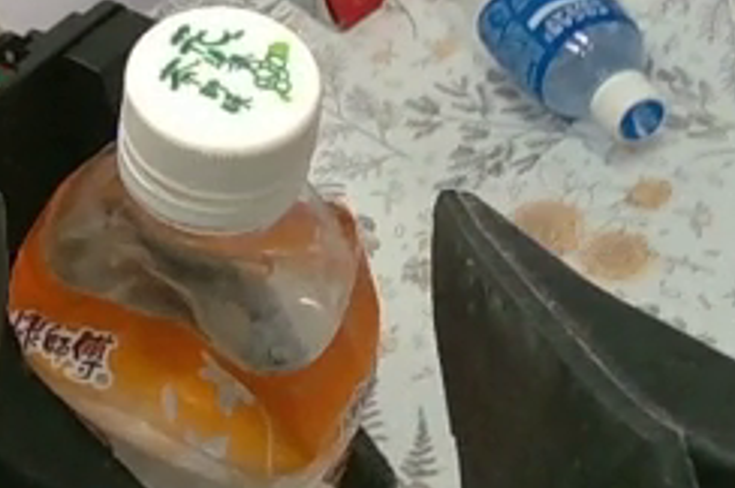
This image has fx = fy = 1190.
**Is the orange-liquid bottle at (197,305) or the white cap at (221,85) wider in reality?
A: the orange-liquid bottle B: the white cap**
A

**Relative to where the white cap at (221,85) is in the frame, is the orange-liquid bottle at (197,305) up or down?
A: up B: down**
B

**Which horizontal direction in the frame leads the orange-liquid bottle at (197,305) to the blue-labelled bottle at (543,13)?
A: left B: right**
B

